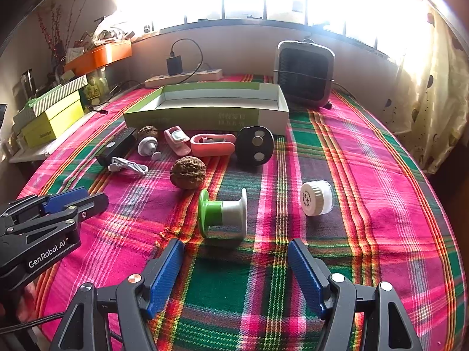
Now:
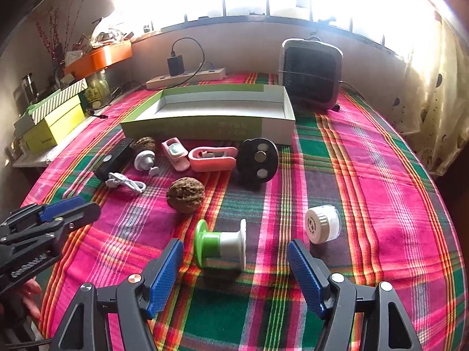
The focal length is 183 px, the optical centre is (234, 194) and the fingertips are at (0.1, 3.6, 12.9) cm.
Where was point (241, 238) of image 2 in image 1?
[243, 204]
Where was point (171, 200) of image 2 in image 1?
[175, 176]
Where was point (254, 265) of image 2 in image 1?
[254, 235]
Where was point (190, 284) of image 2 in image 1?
[192, 254]
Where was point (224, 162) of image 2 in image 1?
[224, 146]
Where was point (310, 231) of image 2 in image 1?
[305, 205]
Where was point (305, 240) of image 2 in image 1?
[301, 214]
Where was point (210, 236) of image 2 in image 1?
[212, 204]
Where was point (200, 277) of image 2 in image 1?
[202, 246]
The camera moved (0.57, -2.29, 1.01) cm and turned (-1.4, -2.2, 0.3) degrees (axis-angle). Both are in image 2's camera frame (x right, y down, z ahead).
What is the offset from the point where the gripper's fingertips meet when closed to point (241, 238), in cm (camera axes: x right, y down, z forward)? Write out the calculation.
Match in image 1: (243, 204)
Lens distortion: small
Corrected for the turn = (243, 204) rotated by (1.4, 2.2, -0.3) degrees = (250, 199)
Parallax in y = 199 - 238 = -39 px
Pixels from centre = 199 - 194 = 5 px
Depth = (focal length · move down - pixels from centre · move ahead) / parallax = (183 · (-2.29) - 5 · 1.01) / (-39) = (-419.07 - 5.05) / (-39) = -424.12 / (-39) = 10.9 cm
Right of the camera = (x - centre x) · depth / focal length = (241 - 234) · 10.9 / 183 = 0.4 cm
Down from the camera = (y - centre y) · depth / focal length = (238 - 194) · 10.9 / 183 = 2.6 cm
From the fingertips = (right, down, depth) - fingertips = (0.4, 2.6, 10.9) - (0.1, 3.6, 12.9) = (0.3, -1.0, -2.0) cm
Between the fingers? maybe
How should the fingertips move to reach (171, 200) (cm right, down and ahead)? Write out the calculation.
Match in image 1: (175, 176)
Lens distortion: small
Corrected for the turn = (175, 176) rotated by (1.4, 2.2, -0.3) degrees = (182, 172)
Parallax in y = 172 - 200 = -28 px
Pixels from centre = 172 - 194 = -22 px
Depth = (focal length · move down - pixels from centre · move ahead) / parallax = (183 · (-2.29) - (-22) · 1.01) / (-28) = (-419.07 - (-22.22)) / (-28) = -396.85 / (-28) = 14.2 cm
Right of the camera = (x - centre x) · depth / focal length = (171 - 234) · 14.2 / 183 = -4.9 cm
Down from the camera = (y - centre y) · depth / focal length = (200 - 194) · 14.2 / 183 = 0.5 cm
From the fingertips = (right, down, depth) - fingertips = (-4.9, 0.5, 14.2) - (0.1, 3.6, 12.9) = (-5.0, -3.1, 1.3) cm
Between the fingers? no
